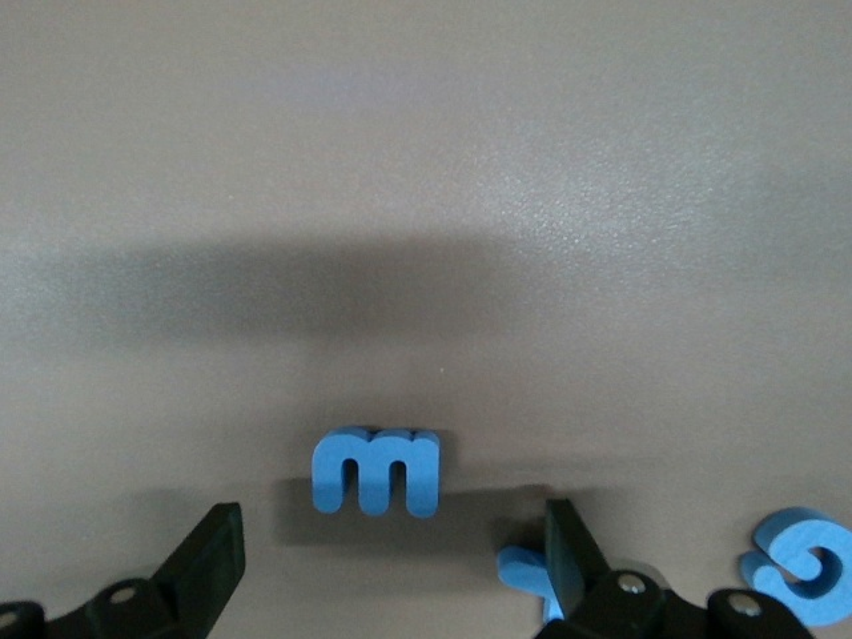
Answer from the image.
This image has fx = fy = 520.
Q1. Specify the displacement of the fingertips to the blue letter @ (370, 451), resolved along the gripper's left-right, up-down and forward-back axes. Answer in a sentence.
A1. In gripper coordinates, the offset from the fingertips to the blue letter @ (370, 451) is 0.006 m to the left, 0.025 m up and 0.015 m back.

